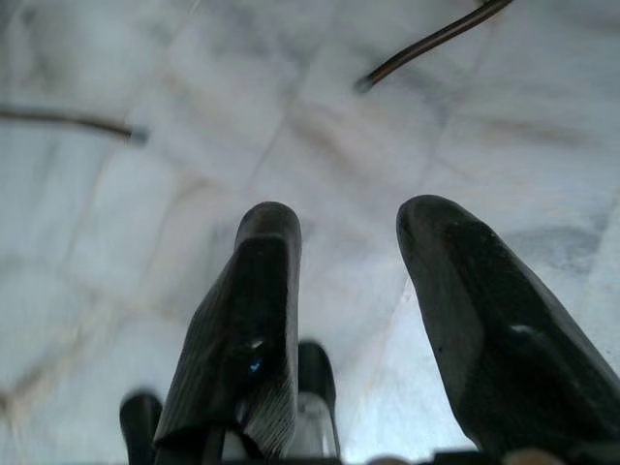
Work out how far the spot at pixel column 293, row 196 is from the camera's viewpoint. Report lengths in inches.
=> I'd say 26.2 inches.
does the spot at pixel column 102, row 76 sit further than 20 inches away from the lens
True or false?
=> True
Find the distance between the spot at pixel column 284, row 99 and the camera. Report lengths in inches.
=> That's 29.0 inches.
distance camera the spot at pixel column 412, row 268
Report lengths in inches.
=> The camera is 3.7 inches from the spot at pixel column 412, row 268.
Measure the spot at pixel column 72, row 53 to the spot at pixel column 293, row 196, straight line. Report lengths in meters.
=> 0.582 meters
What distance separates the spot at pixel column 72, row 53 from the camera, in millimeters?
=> It's about 816 millimeters away.
